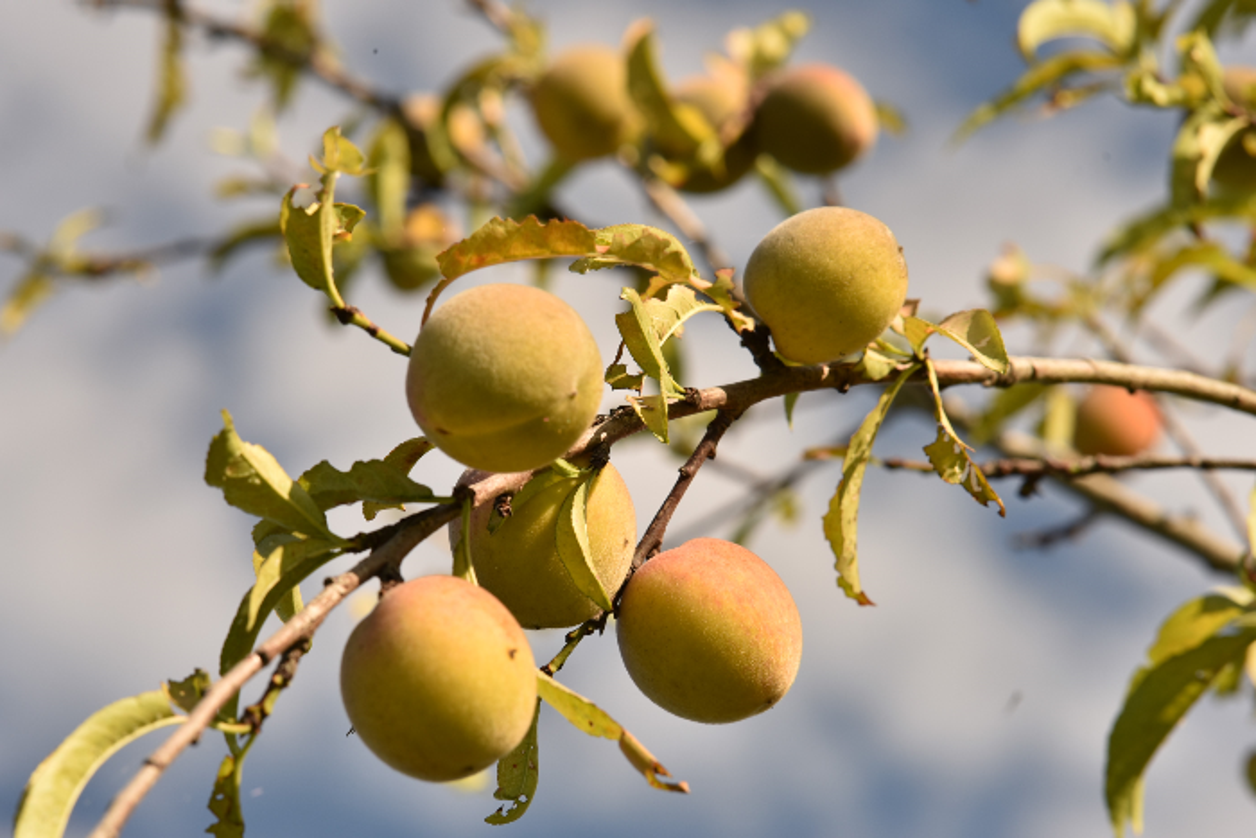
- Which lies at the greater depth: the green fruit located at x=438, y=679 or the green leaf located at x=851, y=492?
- the green leaf
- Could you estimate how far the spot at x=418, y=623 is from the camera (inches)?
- 14.8 in
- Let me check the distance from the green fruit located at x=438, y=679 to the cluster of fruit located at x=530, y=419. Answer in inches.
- 2.6 in
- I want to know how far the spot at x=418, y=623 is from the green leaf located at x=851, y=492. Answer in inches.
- 5.4 in
